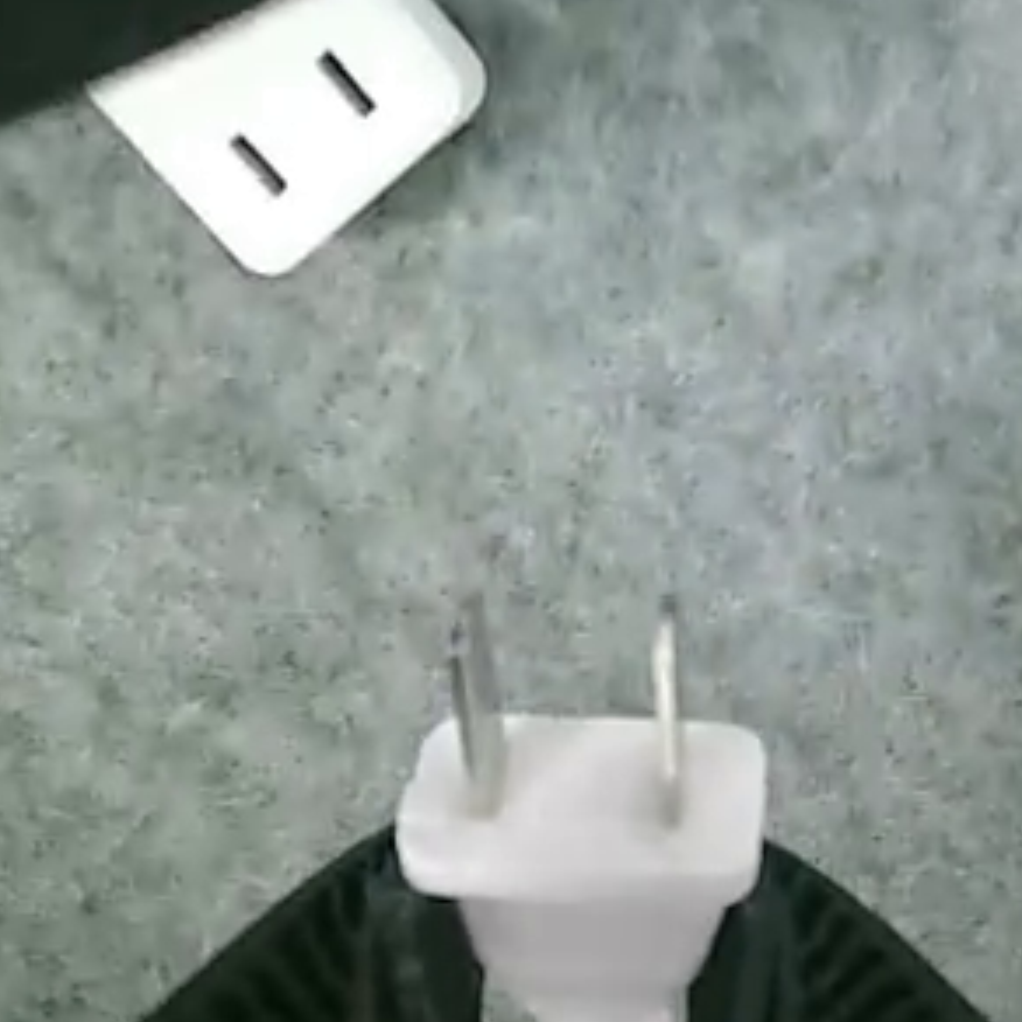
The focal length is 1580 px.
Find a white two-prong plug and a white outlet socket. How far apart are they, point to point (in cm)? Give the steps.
White two-prong plug: pixel (579, 803), depth ≈ 12.1 cm
White outlet socket: pixel (281, 120), depth ≈ 16.8 cm
Difference across the image ≈ 7.4 cm
Depth difference = 16.8 - 12.1 = 4.7 cm
Straight-line distance = √(difference across the image² + depth difference²) = √(7.4² + 4.7²) = 8.8 cm
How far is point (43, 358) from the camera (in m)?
0.191
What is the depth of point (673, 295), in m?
0.185
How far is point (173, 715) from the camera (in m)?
0.211
